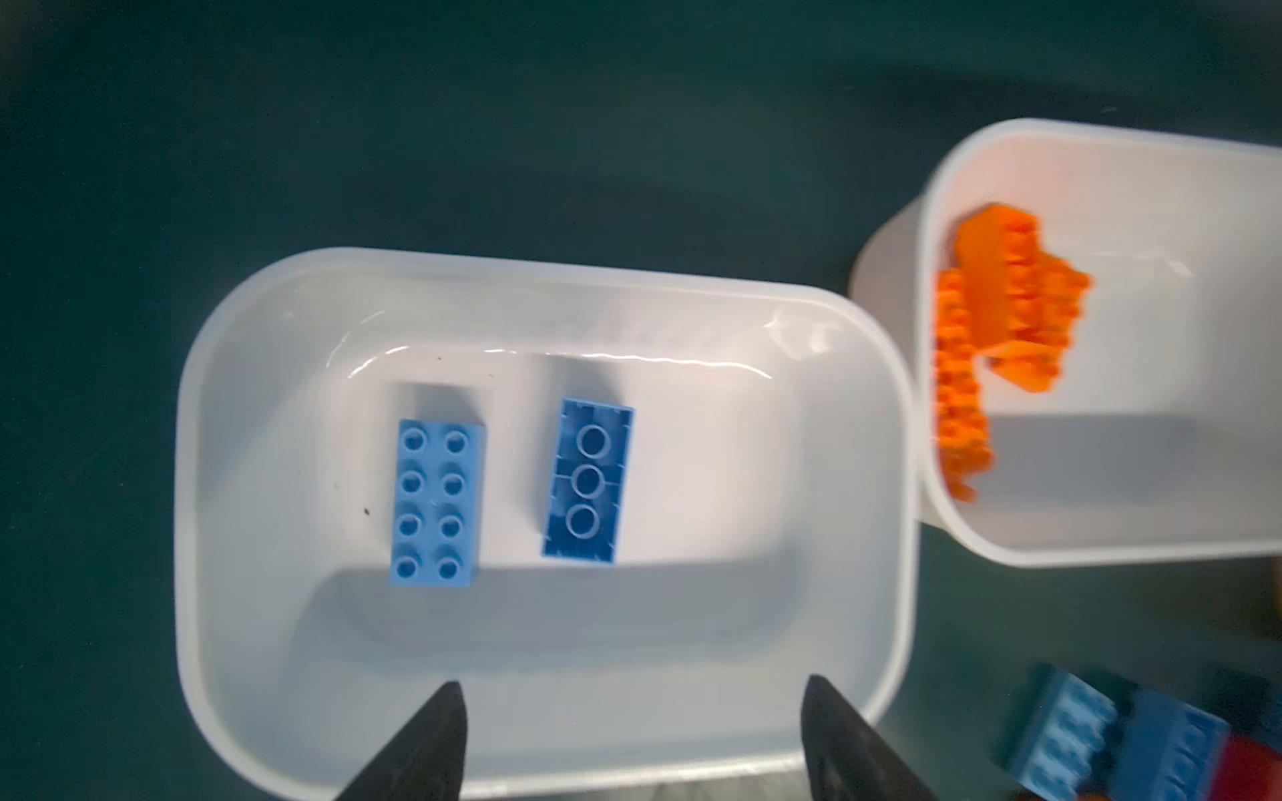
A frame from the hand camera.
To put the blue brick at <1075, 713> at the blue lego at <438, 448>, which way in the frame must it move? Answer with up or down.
Up
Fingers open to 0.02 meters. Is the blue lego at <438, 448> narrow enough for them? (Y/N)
N
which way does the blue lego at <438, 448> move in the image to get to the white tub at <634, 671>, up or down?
Down
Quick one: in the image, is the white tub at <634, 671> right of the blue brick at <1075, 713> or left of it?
Left
